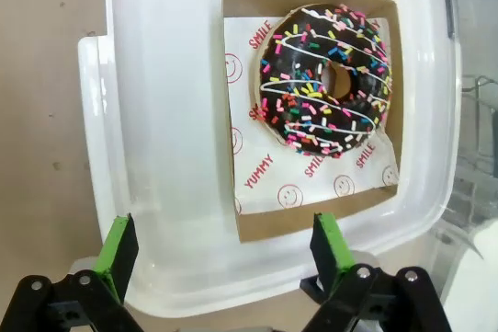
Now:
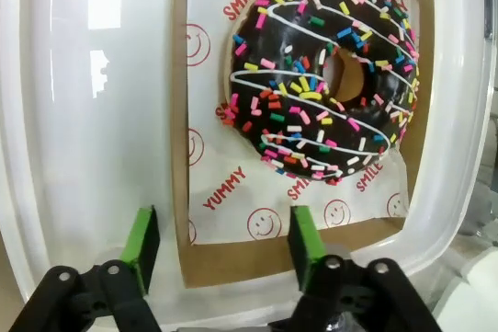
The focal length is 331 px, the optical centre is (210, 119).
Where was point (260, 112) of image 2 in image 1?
[283, 109]
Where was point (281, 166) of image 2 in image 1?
[299, 146]
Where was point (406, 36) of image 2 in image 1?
[377, 47]
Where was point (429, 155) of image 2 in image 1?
[414, 137]
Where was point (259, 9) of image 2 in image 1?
[276, 41]
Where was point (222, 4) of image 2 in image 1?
[248, 38]
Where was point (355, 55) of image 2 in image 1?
[342, 65]
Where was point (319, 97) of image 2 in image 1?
[320, 95]
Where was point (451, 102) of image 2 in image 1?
[427, 93]
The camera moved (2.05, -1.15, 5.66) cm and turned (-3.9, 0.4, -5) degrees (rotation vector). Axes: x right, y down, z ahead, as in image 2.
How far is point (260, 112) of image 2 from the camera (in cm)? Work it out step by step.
Same point in image 1: (283, 109)
Lens distortion: small
With the camera's turn undone = (283, 109) rotated by (3.9, -0.4, 5) degrees = (282, 93)
Parallax in x = 282 - 260 = 22 px
Pixels from centre = 282 - 210 = 72 px
Depth = (focal length * move right - pixels from centre * move ahead) / parallax = (331 * 2.05 - 72 * 5.66) / 22 = (678.55 - 407.52) / 22 = 271.03 / 22 = 12.3 cm
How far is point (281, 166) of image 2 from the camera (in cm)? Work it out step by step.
Same point in image 1: (299, 146)
Lens distortion: small
With the camera's turn undone = (299, 146) rotated by (3.9, -0.4, 5) degrees = (294, 131)
Parallax in y = 131 - 166 = -35 px
Pixels from centre = 131 - 119 = 12 px
Depth = (focal length * move down - pixels from centre * move ahead) / parallax = (331 * (-1.15) - 12 * 5.66) / (-35) = (-380.65 - 67.92) / (-35) = -448.57 / (-35) = 12.8 cm
